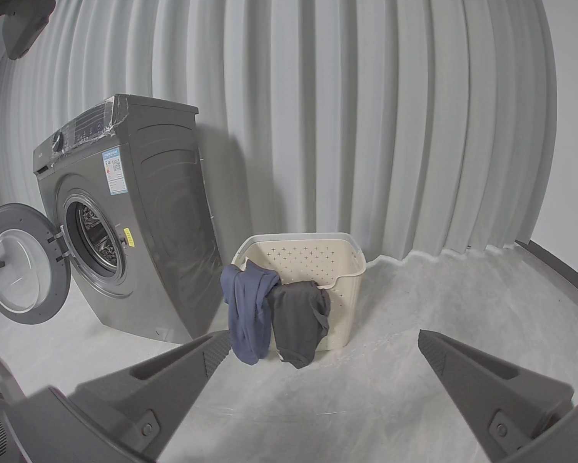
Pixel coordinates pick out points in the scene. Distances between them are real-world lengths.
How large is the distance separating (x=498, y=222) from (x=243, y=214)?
1651 mm

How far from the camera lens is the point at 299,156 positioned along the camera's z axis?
2.786 feet

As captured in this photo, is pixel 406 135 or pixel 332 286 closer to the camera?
pixel 332 286

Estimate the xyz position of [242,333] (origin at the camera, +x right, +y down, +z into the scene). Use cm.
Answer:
(-13.6, 28.6, 52.7)

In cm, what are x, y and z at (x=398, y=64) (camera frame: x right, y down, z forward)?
(48.4, -79.2, 67.3)

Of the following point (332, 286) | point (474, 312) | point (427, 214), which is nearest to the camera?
point (332, 286)

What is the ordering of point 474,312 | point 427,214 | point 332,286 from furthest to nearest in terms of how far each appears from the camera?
point 427,214, point 474,312, point 332,286

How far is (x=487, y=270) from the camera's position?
848mm

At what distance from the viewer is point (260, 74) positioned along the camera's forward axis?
0.752m

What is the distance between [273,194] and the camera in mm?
1007

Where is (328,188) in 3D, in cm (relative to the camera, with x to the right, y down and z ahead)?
(18.3, -20.4, 93.0)

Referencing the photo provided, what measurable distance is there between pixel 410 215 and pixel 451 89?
2.315 ft

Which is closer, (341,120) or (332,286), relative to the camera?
(332,286)

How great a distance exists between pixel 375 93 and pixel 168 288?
3.568 ft

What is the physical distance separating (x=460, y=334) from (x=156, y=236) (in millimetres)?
1117

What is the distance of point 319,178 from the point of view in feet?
3.085

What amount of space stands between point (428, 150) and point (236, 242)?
113.1 cm

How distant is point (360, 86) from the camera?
2.430 feet

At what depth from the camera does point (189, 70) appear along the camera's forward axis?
28.58 inches

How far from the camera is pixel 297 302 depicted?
0.489m

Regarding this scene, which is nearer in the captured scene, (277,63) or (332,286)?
(332,286)

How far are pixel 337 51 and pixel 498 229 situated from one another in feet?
4.941

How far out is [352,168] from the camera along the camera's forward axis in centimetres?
90.2
